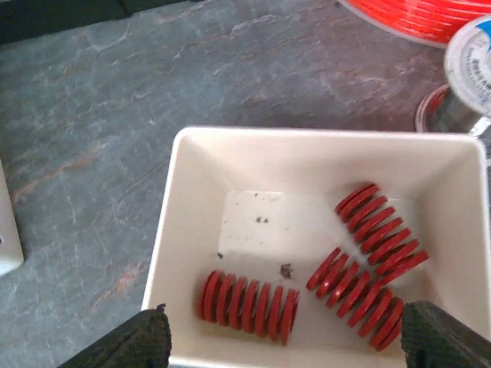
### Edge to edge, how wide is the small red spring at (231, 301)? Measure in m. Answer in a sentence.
Width-wise, the small red spring at (231, 301) comes in at 0.028 m.

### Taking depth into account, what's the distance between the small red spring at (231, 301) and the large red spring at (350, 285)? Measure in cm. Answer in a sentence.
Going straight from the small red spring at (231, 301) to the large red spring at (350, 285) covers 6.4 cm.

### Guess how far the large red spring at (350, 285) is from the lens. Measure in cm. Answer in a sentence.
The large red spring at (350, 285) is at a depth of 18.7 cm.

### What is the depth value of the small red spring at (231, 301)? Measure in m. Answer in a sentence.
The range from the camera to the small red spring at (231, 301) is 0.189 m.

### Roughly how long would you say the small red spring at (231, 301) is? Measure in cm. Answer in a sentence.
The longest visible dimension of the small red spring at (231, 301) is 5.3 cm.

